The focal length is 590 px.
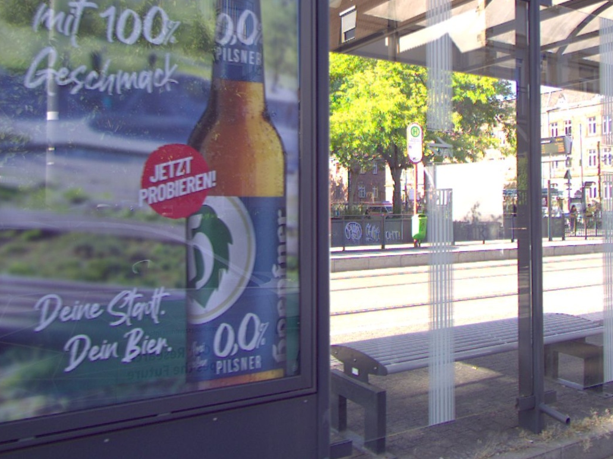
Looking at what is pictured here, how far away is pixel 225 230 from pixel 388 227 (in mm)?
15557

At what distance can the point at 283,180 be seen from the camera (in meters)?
2.37

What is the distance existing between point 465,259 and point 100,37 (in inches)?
570

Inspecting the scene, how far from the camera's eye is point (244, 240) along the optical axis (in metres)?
2.30

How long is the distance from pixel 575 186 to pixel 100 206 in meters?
67.2

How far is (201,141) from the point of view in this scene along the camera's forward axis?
220 centimetres

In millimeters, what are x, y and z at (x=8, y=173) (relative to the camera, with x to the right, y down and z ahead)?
(-970, -176, 1855)

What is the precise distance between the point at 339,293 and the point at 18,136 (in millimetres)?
7982

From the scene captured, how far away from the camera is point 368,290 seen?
10217 mm

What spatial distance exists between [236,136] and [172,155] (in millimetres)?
268

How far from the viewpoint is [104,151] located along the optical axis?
6.60ft

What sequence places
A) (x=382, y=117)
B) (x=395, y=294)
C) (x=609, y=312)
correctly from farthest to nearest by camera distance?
(x=382, y=117), (x=395, y=294), (x=609, y=312)

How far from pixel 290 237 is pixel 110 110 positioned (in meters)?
0.85

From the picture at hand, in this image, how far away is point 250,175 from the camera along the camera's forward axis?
233cm

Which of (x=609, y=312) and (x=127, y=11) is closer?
(x=127, y=11)

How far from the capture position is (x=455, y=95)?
105ft

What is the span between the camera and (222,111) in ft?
7.33

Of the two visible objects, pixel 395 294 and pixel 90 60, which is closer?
pixel 90 60

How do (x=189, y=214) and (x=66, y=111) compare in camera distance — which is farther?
(x=189, y=214)

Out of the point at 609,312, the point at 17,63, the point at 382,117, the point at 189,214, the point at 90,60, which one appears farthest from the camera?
the point at 382,117

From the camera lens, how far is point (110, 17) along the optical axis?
6.54 feet

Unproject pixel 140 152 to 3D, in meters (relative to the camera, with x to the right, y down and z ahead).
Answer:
(-0.61, -0.27, 2.11)

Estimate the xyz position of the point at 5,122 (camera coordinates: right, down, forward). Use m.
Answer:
(-0.98, -0.33, 1.84)
